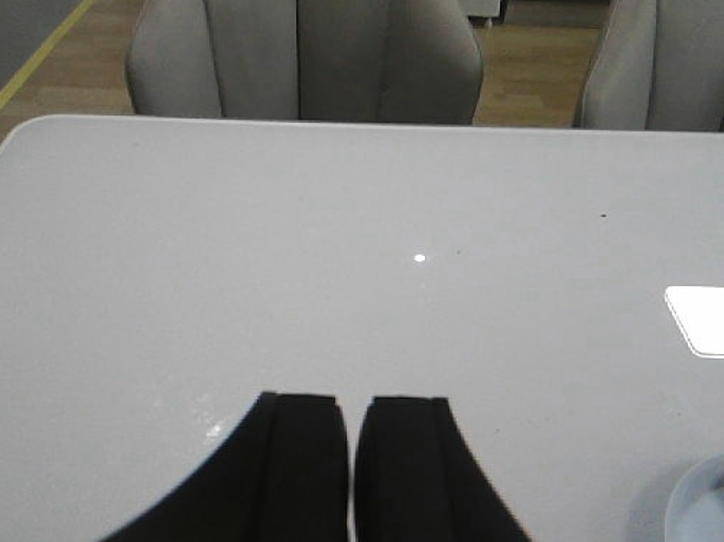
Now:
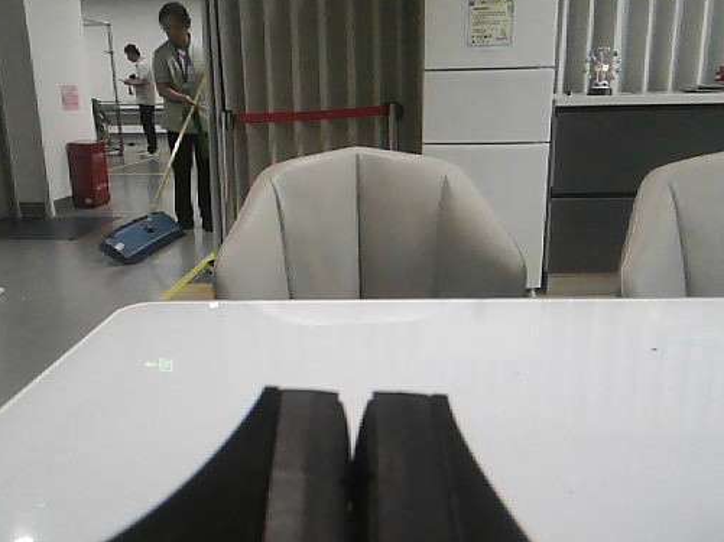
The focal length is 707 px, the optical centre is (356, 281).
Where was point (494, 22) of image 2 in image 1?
out of view
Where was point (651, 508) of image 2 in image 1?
[572, 447]
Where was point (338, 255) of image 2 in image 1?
[275, 36]
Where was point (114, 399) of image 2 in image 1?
[22, 277]
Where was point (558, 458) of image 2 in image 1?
[490, 378]
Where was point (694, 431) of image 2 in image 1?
[627, 339]
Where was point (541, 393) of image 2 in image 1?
[481, 281]
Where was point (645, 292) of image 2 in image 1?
[605, 115]
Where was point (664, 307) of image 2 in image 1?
[621, 146]
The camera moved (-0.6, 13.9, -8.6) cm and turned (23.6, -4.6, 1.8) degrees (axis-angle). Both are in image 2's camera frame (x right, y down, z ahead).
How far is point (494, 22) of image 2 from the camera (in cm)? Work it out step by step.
In image 1: out of view, so can't triangulate
Depth: about 324.3 cm
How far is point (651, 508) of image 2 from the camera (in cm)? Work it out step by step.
In image 1: (572, 447)
Lens distortion: small
With the camera's turn undone = (572, 447) rotated by (-23.6, 4.6, -1.8) degrees = (704, 813)
Parallax in y = 813 - 508 = 305 px
Pixels from centre = 813 - 281 = 532 px
Depth = (focal length * move down - pixels from centre * move ahead) / parallax = (707 * 13.9 - 532 * (-8.6)) / 305 = (9827.3 - (-4575.2)) / 305 = 14402.5 / 305 = 47.2 cm
